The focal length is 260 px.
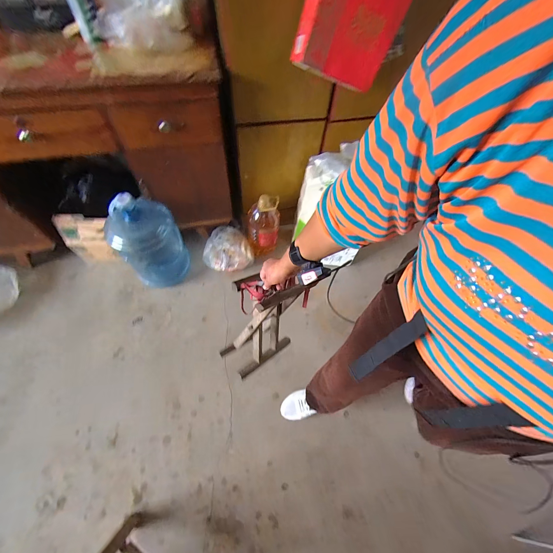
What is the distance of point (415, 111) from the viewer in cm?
21.7

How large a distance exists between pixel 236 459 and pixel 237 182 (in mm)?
1144

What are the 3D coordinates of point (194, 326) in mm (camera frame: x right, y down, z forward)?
(-375, 229, 1200)

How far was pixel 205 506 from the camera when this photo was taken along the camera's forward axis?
2.891ft

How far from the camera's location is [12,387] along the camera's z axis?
1097mm

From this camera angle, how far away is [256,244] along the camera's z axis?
1388 millimetres

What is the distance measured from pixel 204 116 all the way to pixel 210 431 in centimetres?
115.7

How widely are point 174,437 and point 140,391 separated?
0.219m

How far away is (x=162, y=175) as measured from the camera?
44.60 inches

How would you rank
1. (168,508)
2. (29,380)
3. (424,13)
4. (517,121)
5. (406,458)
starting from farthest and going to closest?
(29,380) → (406,458) → (168,508) → (424,13) → (517,121)

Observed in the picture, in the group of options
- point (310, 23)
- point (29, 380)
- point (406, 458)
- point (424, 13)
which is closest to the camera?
point (310, 23)

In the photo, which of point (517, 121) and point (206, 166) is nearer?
point (517, 121)

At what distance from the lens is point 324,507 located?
35.54 inches

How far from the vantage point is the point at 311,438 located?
1028mm

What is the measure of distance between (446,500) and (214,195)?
1.571 meters

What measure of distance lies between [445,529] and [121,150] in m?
1.739

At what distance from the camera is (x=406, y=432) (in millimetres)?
1032

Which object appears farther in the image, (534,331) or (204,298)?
(204,298)

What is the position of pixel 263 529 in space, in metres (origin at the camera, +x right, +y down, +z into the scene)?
(-0.044, 0.837, 0.868)

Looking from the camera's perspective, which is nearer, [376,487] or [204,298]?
[376,487]

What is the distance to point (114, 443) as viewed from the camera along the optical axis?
964 millimetres

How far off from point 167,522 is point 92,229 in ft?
3.862

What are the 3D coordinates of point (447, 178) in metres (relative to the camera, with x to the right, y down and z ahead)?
(0.145, -0.084, 0.223)
